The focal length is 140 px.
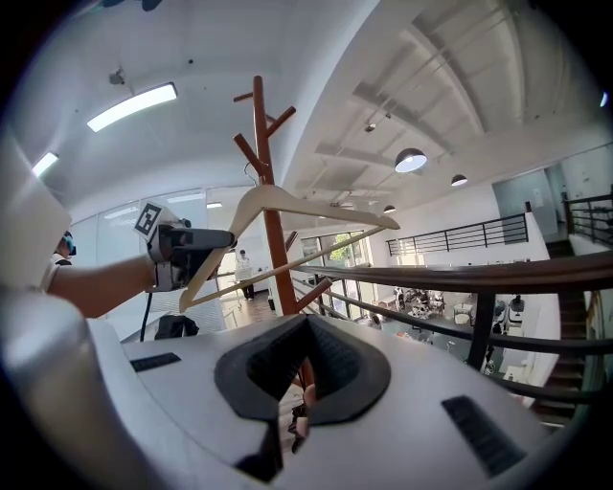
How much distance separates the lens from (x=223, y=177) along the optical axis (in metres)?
1.871

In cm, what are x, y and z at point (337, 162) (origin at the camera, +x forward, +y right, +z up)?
(331.7, 73.9, 207.3)

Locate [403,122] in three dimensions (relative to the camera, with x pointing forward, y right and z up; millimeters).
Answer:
(2224, 2062, 2629)

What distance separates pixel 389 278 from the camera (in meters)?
0.701

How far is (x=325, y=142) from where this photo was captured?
106.47 inches

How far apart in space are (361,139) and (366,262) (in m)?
4.938

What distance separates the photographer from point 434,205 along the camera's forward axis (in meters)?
3.947

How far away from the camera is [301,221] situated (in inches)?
196.06

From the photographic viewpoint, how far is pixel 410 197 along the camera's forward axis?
4514mm

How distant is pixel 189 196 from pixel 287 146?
1.595m

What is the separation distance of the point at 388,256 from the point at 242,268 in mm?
6078

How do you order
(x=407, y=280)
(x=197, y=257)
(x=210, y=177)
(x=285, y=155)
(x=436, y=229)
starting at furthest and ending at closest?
(x=436, y=229) → (x=210, y=177) → (x=285, y=155) → (x=407, y=280) → (x=197, y=257)

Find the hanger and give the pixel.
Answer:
(287, 207)

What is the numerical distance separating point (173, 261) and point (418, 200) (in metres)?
6.014

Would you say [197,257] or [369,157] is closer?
[197,257]

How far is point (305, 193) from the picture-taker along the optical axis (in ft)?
15.238

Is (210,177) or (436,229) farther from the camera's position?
(436,229)

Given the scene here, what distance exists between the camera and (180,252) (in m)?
0.197
